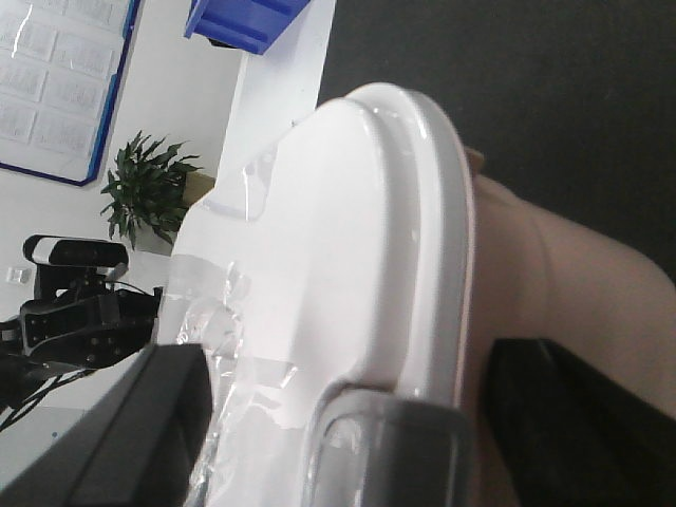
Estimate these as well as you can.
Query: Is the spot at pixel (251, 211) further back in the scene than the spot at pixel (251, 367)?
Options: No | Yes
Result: Yes
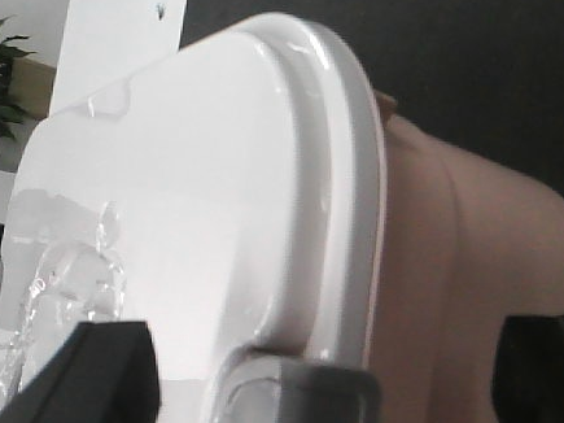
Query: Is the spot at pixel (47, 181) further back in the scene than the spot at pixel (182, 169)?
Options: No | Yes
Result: Yes
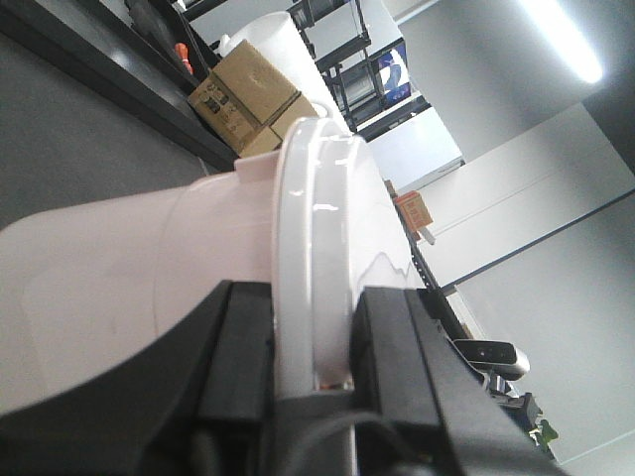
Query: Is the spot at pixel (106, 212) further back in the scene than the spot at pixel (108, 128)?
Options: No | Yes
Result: No
